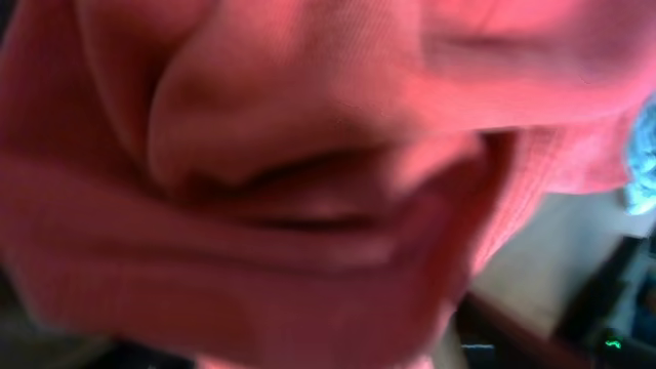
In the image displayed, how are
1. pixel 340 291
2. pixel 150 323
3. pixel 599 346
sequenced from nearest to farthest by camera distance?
pixel 150 323
pixel 340 291
pixel 599 346

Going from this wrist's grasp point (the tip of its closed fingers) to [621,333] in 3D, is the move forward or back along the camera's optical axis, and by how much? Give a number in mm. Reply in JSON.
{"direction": "forward", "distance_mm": 221}

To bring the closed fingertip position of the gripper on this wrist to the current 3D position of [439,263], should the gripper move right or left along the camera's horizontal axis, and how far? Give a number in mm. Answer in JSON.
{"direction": "right", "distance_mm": 35}

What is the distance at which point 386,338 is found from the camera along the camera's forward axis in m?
0.095

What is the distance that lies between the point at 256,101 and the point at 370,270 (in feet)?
0.188

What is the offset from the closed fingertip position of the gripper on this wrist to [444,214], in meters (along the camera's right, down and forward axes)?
(0.038, -0.024, 0.012)

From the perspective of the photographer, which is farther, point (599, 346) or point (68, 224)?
point (599, 346)

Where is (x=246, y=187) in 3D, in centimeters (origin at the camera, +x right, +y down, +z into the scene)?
(-2.3, 0.0, 9.3)

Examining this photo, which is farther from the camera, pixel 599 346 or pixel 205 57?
pixel 599 346

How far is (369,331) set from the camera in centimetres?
9.4

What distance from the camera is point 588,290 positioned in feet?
1.175

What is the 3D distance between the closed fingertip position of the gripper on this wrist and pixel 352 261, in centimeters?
1.4

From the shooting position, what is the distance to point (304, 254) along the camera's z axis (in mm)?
95

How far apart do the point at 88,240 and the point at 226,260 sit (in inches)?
1.30

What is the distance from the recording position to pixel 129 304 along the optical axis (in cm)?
7.9

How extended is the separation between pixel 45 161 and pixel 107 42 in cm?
3.2

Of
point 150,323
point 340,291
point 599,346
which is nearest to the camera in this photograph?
point 150,323

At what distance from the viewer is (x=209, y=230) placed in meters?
0.089

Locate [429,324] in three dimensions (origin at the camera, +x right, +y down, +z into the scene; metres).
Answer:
(0.029, 0.041, 0.098)

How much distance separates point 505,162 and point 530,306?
0.744ft

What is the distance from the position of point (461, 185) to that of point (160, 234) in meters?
0.091

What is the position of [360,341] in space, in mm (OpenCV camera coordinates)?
(8, 44, 93)

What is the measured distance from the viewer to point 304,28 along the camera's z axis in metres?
0.082

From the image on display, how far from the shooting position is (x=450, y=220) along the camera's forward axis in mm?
107

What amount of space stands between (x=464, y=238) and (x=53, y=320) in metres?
0.112

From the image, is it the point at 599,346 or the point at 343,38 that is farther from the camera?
the point at 599,346

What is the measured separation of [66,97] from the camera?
0.265ft
